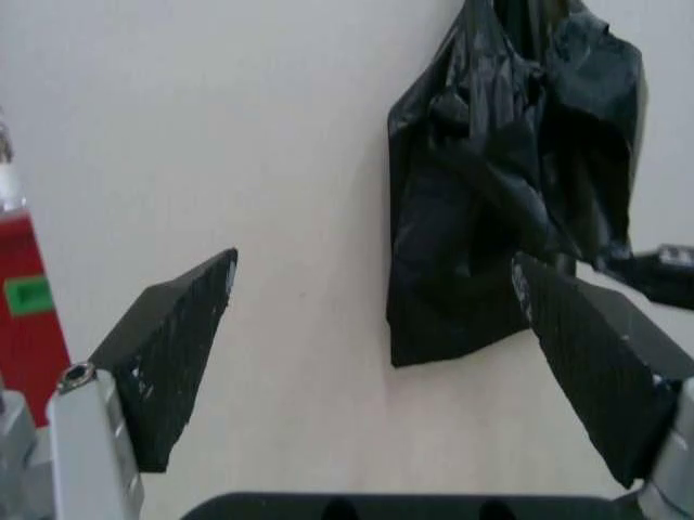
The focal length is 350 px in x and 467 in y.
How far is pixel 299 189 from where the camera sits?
415 mm

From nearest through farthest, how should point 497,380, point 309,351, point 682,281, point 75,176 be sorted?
point 682,281, point 75,176, point 309,351, point 497,380

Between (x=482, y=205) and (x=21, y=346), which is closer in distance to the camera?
(x=482, y=205)

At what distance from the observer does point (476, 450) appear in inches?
22.96

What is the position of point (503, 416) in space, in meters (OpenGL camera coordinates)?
(0.266, -0.193, -0.581)

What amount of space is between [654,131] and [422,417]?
47.9cm

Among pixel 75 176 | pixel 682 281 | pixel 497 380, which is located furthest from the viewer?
pixel 497 380

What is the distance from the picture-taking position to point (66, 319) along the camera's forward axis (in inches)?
15.13

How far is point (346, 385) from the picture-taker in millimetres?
492

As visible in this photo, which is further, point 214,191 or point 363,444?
point 363,444

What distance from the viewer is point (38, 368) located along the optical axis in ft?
1.737

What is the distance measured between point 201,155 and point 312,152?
12.3 centimetres

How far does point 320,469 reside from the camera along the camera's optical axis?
0.513 meters

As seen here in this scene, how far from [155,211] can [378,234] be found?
0.262 meters

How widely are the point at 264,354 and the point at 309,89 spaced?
0.821 feet

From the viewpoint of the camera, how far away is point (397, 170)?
40.3 cm

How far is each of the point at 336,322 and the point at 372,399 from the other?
0.111 m

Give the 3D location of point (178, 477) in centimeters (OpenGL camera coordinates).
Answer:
(-21.9, -21.3, -46.0)

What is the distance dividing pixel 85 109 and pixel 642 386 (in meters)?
0.438

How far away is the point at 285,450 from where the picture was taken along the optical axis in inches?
19.35

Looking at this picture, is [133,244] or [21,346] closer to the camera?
[133,244]

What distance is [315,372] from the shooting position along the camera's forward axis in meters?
0.475

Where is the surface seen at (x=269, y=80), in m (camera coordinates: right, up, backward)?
(-0.081, 0.147, -0.379)
